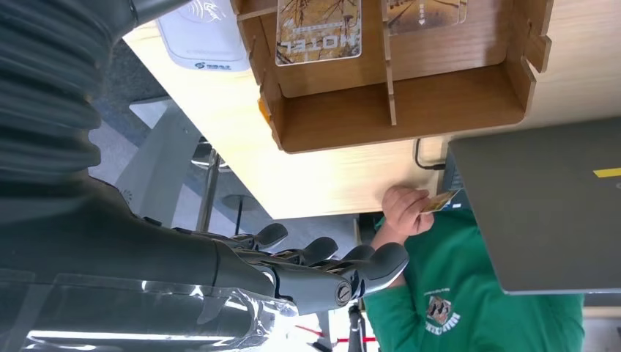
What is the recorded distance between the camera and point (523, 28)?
0.221 m

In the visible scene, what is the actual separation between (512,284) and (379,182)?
1.083 feet

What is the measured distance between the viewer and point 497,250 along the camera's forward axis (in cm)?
31.6

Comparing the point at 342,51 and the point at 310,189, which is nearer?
the point at 342,51

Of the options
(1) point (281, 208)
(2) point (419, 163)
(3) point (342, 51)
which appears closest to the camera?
(3) point (342, 51)

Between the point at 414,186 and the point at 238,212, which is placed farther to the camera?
the point at 238,212

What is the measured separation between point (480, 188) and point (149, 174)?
4.183 ft

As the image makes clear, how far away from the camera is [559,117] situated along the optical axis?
1.379ft

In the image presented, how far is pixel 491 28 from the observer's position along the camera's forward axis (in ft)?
0.795

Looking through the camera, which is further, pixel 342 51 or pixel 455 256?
pixel 455 256

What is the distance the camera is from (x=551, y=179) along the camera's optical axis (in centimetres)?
36.5

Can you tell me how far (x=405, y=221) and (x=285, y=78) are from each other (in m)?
0.396

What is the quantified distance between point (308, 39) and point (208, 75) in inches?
8.79

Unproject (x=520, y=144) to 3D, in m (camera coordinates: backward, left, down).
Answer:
(-0.422, -0.284, -0.047)

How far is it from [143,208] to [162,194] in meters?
0.126

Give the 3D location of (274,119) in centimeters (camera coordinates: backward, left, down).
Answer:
(-26.5, 3.0, -5.0)

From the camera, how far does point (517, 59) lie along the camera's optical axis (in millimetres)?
235

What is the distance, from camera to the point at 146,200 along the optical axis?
124.5 centimetres

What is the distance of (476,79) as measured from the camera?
0.843 ft

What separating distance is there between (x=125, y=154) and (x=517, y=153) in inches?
85.90

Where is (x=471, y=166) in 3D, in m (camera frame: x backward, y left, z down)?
(-0.415, -0.214, -0.017)

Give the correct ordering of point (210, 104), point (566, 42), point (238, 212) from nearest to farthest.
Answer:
point (566, 42), point (210, 104), point (238, 212)

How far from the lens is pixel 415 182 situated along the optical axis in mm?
596
